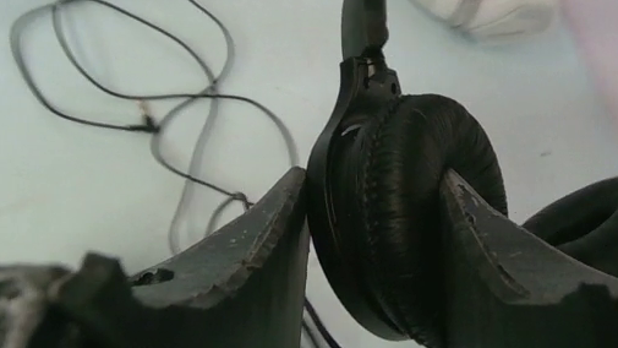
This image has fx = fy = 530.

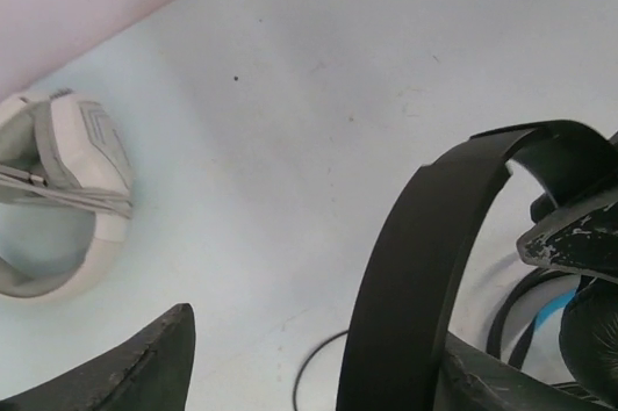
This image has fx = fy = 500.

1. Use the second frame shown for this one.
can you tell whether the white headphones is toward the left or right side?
Left
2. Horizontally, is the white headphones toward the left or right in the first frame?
Right
